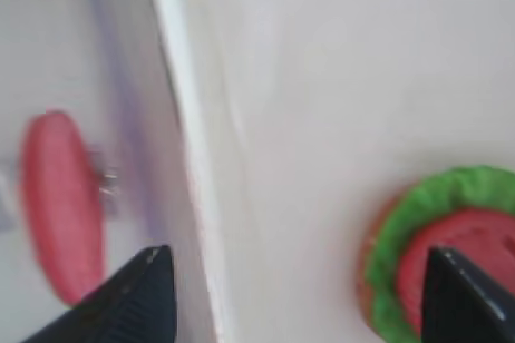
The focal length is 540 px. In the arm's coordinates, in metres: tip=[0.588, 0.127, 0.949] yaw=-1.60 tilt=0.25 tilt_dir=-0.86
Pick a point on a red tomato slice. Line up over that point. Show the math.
Red tomato slice: pixel (492, 238)
Spot straight below the gripper: (235, 134)
Error right in the image ≈ 0.129 m
Error up in the image ≈ -0.055 m
Image right, in the arm's axes = (cos(yaw), sin(yaw)) = (cos(-1.60), sin(-1.60)) = (-0.029, -1.000)
Image up, in the arm's axes = (-sin(yaw), cos(yaw)) = (1.000, -0.029)
Move = error right * image right + error up * image up = 0.129 * (-0.029, -1.000) + (-0.055) * (1.000, -0.029) = (-0.059, -0.127) m
New position = tip + move = (0.588, 0.127) + (-0.059, -0.127) = (0.529, 0.000) m
Distance to move = sqrt((-0.059)^2 + (-0.127)^2) = 0.140 m
Lined up to begin with (within 0.02 m)? 0.140 >= 0.02, so no
